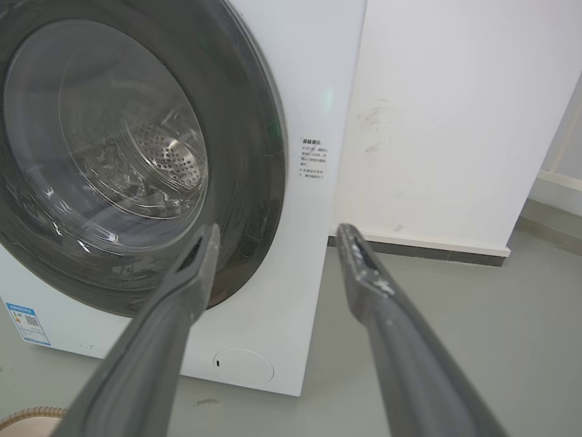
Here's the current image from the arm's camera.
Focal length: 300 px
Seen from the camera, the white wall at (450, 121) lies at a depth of 86 cm.
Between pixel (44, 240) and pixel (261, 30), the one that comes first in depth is pixel (261, 30).
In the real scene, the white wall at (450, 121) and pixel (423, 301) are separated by 52 cm, point to point.
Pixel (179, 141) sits 40 cm from the camera.
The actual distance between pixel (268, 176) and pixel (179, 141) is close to 16 cm.
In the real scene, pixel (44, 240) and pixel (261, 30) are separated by 43 cm, point to point.
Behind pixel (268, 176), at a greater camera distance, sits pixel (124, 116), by 8 cm.
